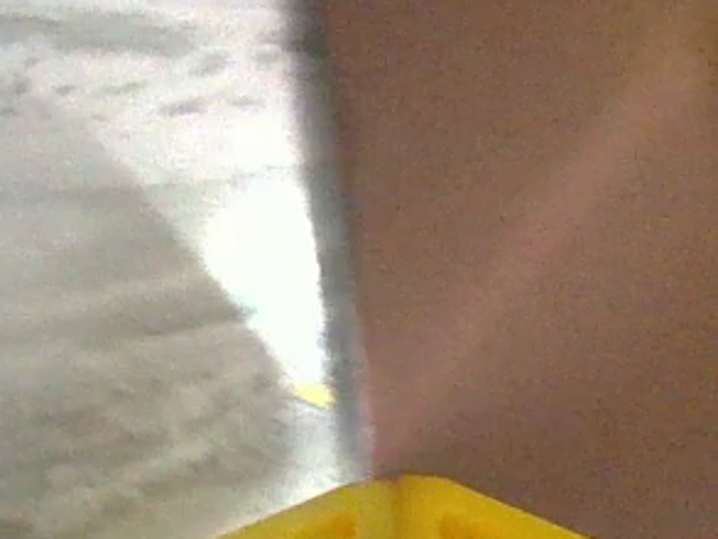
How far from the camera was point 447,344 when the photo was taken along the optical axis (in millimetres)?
104

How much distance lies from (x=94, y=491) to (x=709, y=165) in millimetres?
82

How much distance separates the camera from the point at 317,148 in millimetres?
87

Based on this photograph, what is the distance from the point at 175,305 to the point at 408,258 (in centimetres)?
2.5

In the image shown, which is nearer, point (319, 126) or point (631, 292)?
point (319, 126)

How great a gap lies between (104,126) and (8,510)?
0.034 m

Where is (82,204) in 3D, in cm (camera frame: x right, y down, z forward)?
(-2.2, -0.5, 7.6)

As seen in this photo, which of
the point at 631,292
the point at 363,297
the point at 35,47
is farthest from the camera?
the point at 631,292

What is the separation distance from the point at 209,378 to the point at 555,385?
0.046 metres

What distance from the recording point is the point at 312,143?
0.086 meters

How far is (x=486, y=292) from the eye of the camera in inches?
4.12

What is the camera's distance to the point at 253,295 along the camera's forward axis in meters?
0.089

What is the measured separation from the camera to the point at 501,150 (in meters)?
0.099

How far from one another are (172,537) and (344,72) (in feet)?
0.155

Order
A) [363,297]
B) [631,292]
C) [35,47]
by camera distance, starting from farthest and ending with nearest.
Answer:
1. [631,292]
2. [363,297]
3. [35,47]

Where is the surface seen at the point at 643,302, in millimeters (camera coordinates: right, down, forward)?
(36, 4, 121)

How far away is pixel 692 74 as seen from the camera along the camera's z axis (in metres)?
0.113

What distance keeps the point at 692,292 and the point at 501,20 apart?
0.172 ft

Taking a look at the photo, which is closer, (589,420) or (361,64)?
(361,64)

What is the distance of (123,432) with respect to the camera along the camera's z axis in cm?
8.7

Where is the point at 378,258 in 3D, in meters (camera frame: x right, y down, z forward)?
(0.002, -0.001, 0.096)

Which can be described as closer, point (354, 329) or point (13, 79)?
point (13, 79)

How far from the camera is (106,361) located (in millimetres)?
83
